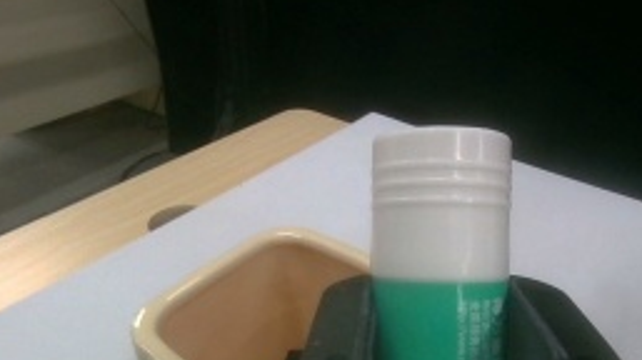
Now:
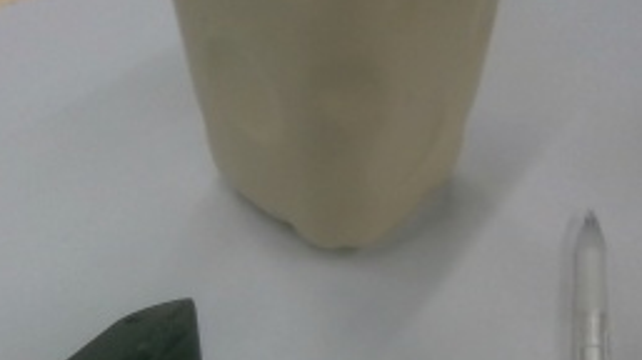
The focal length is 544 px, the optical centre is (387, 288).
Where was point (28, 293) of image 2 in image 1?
out of view
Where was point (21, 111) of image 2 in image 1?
out of view
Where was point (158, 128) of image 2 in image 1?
out of view
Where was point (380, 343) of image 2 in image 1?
out of view
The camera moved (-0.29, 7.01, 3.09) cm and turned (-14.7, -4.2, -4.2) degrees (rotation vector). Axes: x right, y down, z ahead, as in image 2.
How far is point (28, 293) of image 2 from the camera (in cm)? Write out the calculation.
Same point in image 1: out of view, so can't triangulate
Depth ≈ 18.7 cm
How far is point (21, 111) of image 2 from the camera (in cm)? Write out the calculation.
Same point in image 1: out of view, so can't triangulate
Depth ≈ 23.8 cm
